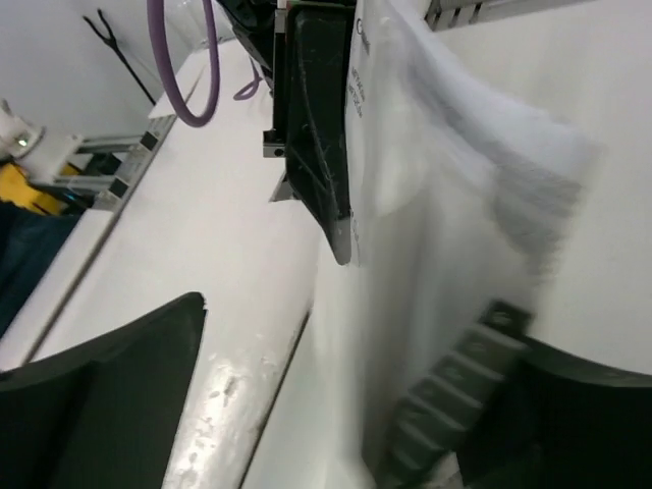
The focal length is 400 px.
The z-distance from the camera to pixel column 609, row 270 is 31 centimetres.
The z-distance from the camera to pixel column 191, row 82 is 84 centimetres.
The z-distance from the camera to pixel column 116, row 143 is 80 centimetres.
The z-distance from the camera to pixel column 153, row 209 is 68 centimetres.
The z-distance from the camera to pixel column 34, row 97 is 97 centimetres.
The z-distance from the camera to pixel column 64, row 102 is 102 centimetres.
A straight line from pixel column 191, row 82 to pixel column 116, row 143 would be 20 centimetres long.
